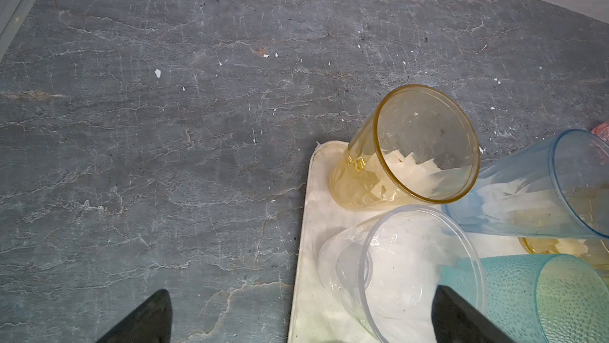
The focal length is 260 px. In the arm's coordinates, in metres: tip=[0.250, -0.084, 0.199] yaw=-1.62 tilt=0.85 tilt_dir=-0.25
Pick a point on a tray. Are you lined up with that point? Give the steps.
Tray: at (323, 325)
Where the gripper would land if lowered vertically: (262, 279)
Error right in the picture ≈ 0.062 m
Error up in the picture ≈ -0.040 m
Picture right, in the arm's axes = (cos(yaw), sin(yaw)) = (cos(-1.62), sin(-1.62)) = (-0.049, -0.999)
Picture up, in the arm's axes = (-sin(yaw), cos(yaw)) = (0.999, -0.049)
Move = error right * picture right + error up * picture up = 0.062 * (-0.049, -0.999) + (-0.040) * (0.999, -0.049) = (-0.043, -0.060) m
Goal = tip + move = (0.250, -0.084) + (-0.043, -0.060) = (0.207, -0.144) m
Distance to move = sqrt((-0.043)^2 + (-0.060)^2) = 0.074 m
Lined up (within 0.02 m)? 0.074 >= 0.02, so no
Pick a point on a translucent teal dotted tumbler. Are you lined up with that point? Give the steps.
Translucent teal dotted tumbler: at (550, 304)
Where the gripper would land if lowered vertically: (262, 279)
Error right in the picture ≈ 0.207 m
Error up in the picture ≈ -0.015 m
Picture right, in the arm's axes = (cos(yaw), sin(yaw)) = (cos(-1.62), sin(-1.62)) = (-0.049, -0.999)
Picture up, in the arm's axes = (-sin(yaw), cos(yaw)) = (0.999, -0.049)
Move = error right * picture right + error up * picture up = 0.207 * (-0.049, -0.999) + (-0.015) * (0.999, -0.049) = (-0.025, -0.206) m
Goal = tip + move = (0.250, -0.084) + (-0.025, -0.206) = (0.225, -0.290) m
Distance to move = sqrt((-0.025)^2 + (-0.206)^2) = 0.208 m
Lined up (within 0.02 m)? 0.208 >= 0.02, so no
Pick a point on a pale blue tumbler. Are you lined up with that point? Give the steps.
Pale blue tumbler: at (558, 190)
Where the gripper would land if lowered vertically: (262, 279)
Error right in the picture ≈ 0.207 m
Error up in the picture ≈ 0.061 m
Picture right, in the arm's axes = (cos(yaw), sin(yaw)) = (cos(-1.62), sin(-1.62)) = (-0.049, -0.999)
Picture up, in the arm's axes = (-sin(yaw), cos(yaw)) = (0.999, -0.049)
Move = error right * picture right + error up * picture up = 0.207 * (-0.049, -0.999) + 0.061 * (0.999, -0.049) = (0.051, -0.210) m
Goal = tip + move = (0.250, -0.084) + (0.051, -0.210) = (0.301, -0.294) m
Distance to move = sqrt(0.051^2 + (-0.210)^2) = 0.216 m
Lined up (within 0.02 m)? 0.216 >= 0.02, so no
